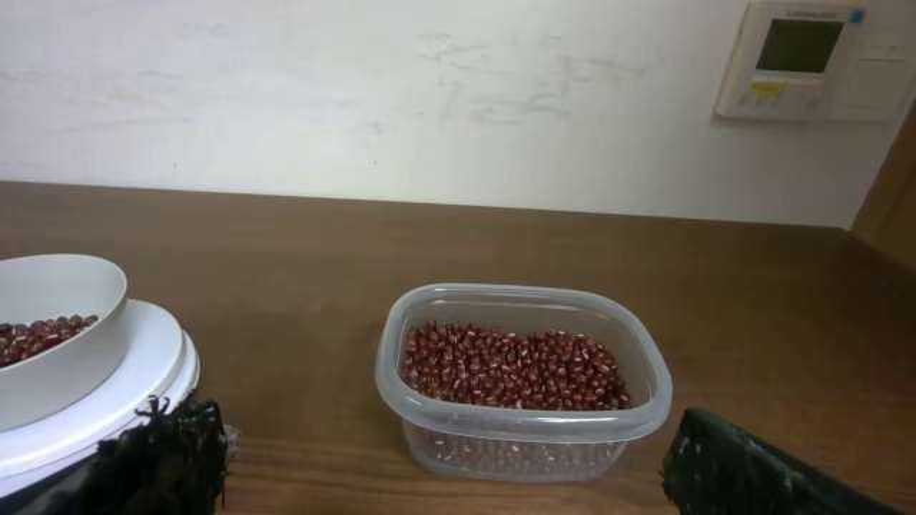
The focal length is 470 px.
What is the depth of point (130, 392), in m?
0.265
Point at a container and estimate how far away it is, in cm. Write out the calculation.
Pixel: (478, 442)
Edge pixels: (375, 377), (671, 390)
Apparent span = sqrt((671 - 375)**2 + (390 - 377)**2) = 296 px
Real span ~ 15.5 cm
Depth = focal length * real span / apparent span = 470 * 15.5 / 296 = 24.6 cm
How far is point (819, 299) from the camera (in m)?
0.476
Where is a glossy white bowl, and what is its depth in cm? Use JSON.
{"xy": [55, 285], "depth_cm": 29.8}
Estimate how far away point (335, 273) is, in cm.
45.9
